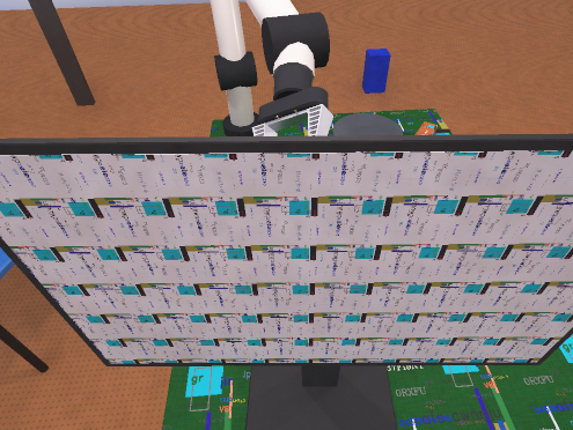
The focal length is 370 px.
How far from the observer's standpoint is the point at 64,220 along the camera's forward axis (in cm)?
31.0

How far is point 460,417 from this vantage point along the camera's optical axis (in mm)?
552

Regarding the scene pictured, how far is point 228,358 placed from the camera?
0.494m

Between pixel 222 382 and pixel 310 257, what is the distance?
373 millimetres

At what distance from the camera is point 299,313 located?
40.8 cm

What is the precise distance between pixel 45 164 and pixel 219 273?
167 millimetres

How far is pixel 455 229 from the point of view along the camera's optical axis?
30.6 cm

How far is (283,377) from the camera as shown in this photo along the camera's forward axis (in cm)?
59.6

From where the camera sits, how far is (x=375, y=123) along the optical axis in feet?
3.634

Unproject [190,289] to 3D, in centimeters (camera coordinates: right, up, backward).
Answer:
(-9.6, -7.5, -37.9)

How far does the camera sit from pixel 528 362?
48.7 cm

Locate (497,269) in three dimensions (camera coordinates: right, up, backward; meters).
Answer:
(0.199, -0.052, -0.344)

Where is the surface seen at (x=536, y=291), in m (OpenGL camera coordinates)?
(0.253, -0.078, -0.369)

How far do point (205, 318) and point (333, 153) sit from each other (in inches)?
10.22

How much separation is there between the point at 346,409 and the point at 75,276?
0.420 meters

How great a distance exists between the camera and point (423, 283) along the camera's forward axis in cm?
36.3
